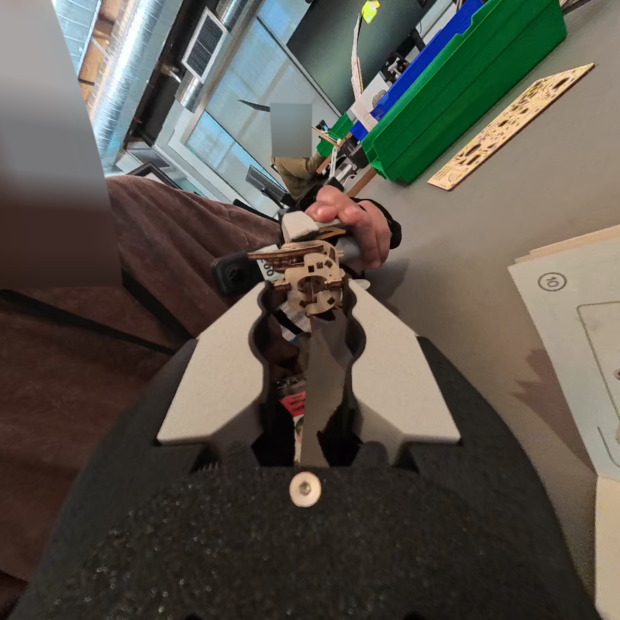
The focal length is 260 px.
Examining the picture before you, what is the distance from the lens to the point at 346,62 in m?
3.007

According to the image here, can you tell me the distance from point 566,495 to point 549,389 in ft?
0.150

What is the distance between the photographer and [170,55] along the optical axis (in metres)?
3.655

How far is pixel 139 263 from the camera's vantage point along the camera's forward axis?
1.068 ft

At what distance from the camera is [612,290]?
0.072 metres

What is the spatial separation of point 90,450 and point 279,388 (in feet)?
0.654

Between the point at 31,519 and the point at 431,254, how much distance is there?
411 millimetres

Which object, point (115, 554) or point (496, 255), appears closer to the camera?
point (115, 554)

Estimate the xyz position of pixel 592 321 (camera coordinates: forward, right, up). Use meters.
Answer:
(0.079, 0.086, -0.004)

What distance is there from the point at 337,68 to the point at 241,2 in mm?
1607

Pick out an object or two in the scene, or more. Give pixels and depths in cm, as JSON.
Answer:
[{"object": "grey table", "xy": [470, 234], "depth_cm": 25.1}]

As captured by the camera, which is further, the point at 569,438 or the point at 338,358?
the point at 338,358

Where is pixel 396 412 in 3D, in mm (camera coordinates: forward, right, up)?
(68, 22, -27)

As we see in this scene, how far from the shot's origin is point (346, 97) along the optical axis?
10.468ft

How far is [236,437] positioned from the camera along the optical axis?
67 mm

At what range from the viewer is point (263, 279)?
0.300m

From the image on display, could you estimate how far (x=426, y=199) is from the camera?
37.9 cm

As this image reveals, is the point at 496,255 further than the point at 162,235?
No
